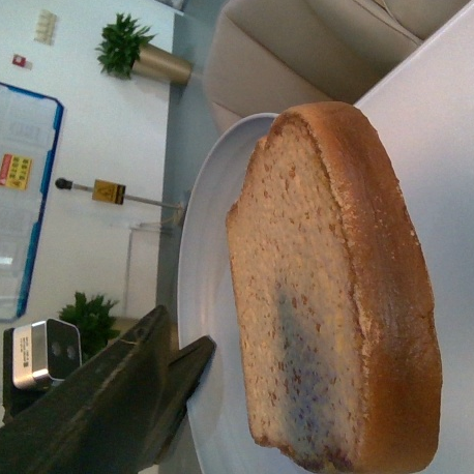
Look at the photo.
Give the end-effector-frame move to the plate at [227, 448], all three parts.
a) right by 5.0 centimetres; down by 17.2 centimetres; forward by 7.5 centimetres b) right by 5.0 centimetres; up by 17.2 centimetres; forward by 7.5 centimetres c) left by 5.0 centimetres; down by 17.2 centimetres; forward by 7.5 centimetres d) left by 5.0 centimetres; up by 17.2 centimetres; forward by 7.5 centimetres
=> c) left by 5.0 centimetres; down by 17.2 centimetres; forward by 7.5 centimetres
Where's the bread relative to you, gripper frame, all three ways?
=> right by 0.3 centimetres; down by 0.7 centimetres; back by 0.8 centimetres
